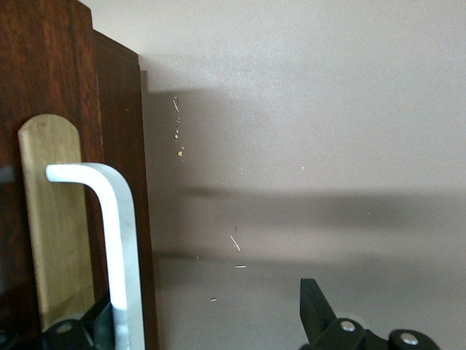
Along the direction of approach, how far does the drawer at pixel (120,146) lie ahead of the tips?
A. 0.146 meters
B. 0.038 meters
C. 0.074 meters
C
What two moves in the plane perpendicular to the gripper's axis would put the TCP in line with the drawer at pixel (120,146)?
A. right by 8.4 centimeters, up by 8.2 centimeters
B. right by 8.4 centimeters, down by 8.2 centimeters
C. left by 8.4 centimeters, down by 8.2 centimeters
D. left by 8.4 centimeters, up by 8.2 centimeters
D
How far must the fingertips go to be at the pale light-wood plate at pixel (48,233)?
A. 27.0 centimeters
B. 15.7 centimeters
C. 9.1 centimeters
C
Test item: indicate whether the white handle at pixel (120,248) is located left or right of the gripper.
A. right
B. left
B
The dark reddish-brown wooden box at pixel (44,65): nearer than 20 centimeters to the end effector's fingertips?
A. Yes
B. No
A
